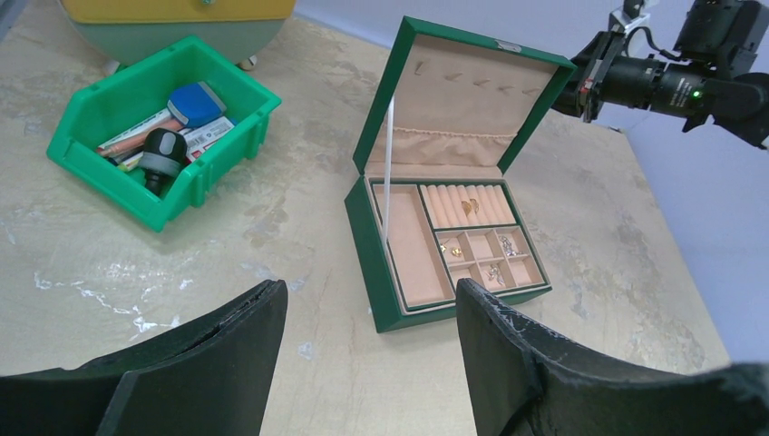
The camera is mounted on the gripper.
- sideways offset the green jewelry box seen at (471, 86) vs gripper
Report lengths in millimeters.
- 98 millimetres right.
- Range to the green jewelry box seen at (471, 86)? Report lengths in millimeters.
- 435 millimetres.
